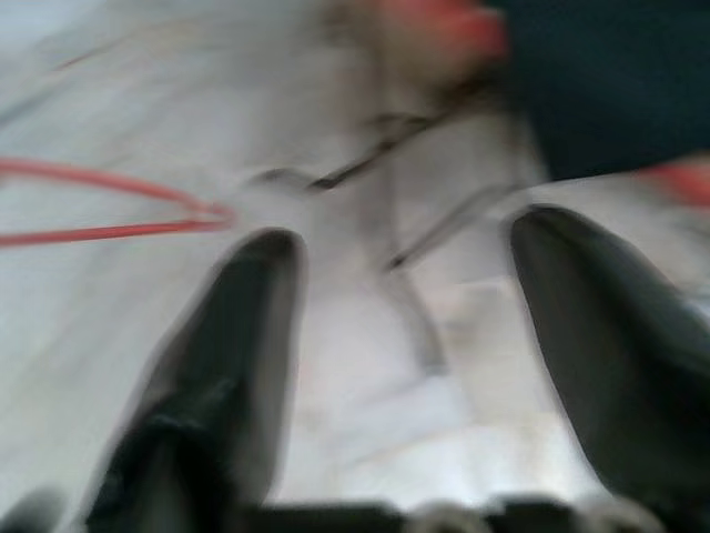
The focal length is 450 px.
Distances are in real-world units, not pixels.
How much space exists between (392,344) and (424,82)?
0.534 metres

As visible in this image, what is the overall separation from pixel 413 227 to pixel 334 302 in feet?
0.671

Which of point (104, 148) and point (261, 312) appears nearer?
point (261, 312)

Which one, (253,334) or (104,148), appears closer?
(253,334)

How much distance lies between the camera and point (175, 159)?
931 millimetres

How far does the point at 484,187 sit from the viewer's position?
852 millimetres

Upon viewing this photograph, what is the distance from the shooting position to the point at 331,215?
0.866 metres

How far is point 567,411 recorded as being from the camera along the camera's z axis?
0.081 metres

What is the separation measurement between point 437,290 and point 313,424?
32.4cm

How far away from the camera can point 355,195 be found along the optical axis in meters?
0.876

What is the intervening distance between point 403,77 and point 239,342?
3.338 feet

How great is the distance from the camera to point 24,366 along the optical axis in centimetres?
82.3

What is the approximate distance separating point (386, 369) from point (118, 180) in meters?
0.658

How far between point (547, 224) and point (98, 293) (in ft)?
3.044

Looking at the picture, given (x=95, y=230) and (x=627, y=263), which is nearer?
(x=627, y=263)

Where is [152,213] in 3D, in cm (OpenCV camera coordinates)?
(-40.1, -9.6, 88.5)

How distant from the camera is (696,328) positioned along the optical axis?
0.196 ft

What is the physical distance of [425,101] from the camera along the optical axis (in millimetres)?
945

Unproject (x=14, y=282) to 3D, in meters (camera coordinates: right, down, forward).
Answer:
(-0.659, 0.039, 0.864)

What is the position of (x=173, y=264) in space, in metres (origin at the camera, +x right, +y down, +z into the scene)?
(-0.346, 0.005, 0.852)

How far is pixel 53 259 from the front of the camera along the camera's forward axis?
2.858 feet
